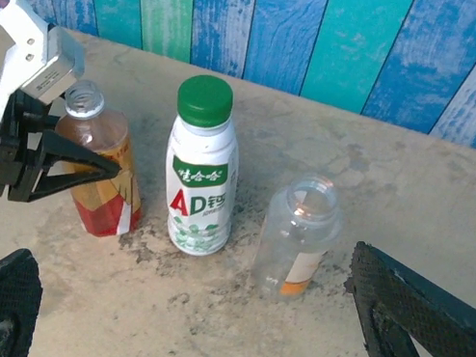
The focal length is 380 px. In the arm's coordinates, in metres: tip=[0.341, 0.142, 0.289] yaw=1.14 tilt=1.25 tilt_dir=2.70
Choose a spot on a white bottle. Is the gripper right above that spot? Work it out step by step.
White bottle: pixel (201, 178)
Going straight down, the gripper lands: below the image
Gap right in the image ~ 0.010 m
Gap up in the image ~ 0.144 m
Image right, in the arm's axes = (cos(yaw), sin(yaw)) = (cos(1.14), sin(1.14)) = (0.418, 0.909)
Image up, in the arm's axes = (-sin(yaw), cos(yaw)) = (-0.909, 0.418)
Move = gap right * image right + gap up * image up = 0.010 * (0.418, 0.909) + 0.144 * (-0.909, 0.418) = (-0.127, 0.069) m
Goal = tip + move = (0.341, 0.142) + (-0.127, 0.069) = (0.214, 0.211) m
Length of the move = sqrt((-0.127)**2 + 0.069**2) = 0.145 m
Lined up (within 0.02 m)? 0.145 >= 0.02, so no
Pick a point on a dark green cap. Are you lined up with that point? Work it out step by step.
Dark green cap: pixel (203, 100)
Going straight down, the gripper lands: below the image
Gap right in the image ~ 0.009 m
Gap up in the image ~ 0.160 m
Image right, in the arm's axes = (cos(yaw), sin(yaw)) = (cos(1.14), sin(1.14)) = (0.418, 0.909)
Image up, in the arm's axes = (-sin(yaw), cos(yaw)) = (-0.909, 0.418)
Move = gap right * image right + gap up * image up = 0.009 * (0.418, 0.909) + 0.160 * (-0.909, 0.418) = (-0.142, 0.075) m
Goal = tip + move = (0.341, 0.142) + (-0.142, 0.075) = (0.199, 0.217) m
Length of the move = sqrt((-0.142)**2 + 0.075**2) = 0.161 m
Lined up (within 0.02 m)? 0.161 >= 0.02, so no
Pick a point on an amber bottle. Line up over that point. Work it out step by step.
Amber bottle: pixel (98, 137)
Going straight down, the gripper lands: below the image
Gap right in the image ~ -0.076 m
Gap up in the image ~ 0.178 m
Image right, in the arm's axes = (cos(yaw), sin(yaw)) = (cos(1.14), sin(1.14)) = (0.418, 0.909)
Image up, in the arm's axes = (-sin(yaw), cos(yaw)) = (-0.909, 0.418)
Move = gap right * image right + gap up * image up = -0.076 * (0.418, 0.909) + 0.178 * (-0.909, 0.418) = (-0.194, 0.005) m
Goal = tip + move = (0.341, 0.142) + (-0.194, 0.005) = (0.147, 0.147) m
Length of the move = sqrt((-0.194)**2 + 0.005**2) = 0.194 m
Lined up before moving (within 0.02 m)? 0.194 >= 0.02, so no
